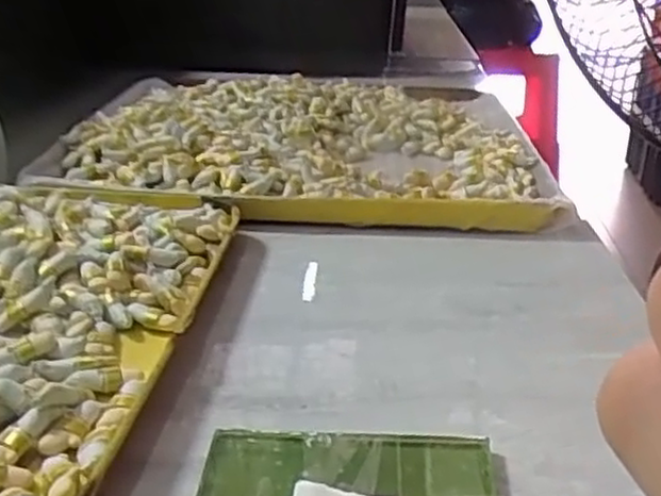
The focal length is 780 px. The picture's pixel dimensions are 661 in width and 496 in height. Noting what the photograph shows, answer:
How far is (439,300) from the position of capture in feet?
0.911

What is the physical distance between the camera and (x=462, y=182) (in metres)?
0.377

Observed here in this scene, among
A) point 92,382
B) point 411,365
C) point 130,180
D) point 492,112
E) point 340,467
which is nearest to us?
point 340,467

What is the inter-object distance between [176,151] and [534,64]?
2.284 meters

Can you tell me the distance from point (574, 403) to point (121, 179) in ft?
0.767

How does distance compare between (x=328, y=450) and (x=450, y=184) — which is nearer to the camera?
(x=328, y=450)

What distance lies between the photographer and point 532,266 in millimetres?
308

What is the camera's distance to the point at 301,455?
19.0 centimetres

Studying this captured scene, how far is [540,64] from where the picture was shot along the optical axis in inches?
96.74

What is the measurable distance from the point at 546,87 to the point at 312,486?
105.30 inches

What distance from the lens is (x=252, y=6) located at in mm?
661

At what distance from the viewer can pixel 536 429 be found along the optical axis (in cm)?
20.8

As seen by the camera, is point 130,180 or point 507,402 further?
point 130,180

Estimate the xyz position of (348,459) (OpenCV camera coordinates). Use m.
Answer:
(0.004, 0.051, 0.190)

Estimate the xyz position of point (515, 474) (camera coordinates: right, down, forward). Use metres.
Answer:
(0.046, 0.056, 0.191)

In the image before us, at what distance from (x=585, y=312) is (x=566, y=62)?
7.909 ft

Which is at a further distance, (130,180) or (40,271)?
(130,180)

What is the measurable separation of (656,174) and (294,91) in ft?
7.567

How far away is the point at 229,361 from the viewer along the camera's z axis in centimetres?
23.6

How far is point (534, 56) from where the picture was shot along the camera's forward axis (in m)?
2.471

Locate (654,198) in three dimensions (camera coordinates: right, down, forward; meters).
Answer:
(1.047, -0.160, 2.491)

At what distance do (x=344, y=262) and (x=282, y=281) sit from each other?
31mm

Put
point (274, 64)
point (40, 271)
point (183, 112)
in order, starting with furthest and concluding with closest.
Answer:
point (274, 64)
point (183, 112)
point (40, 271)
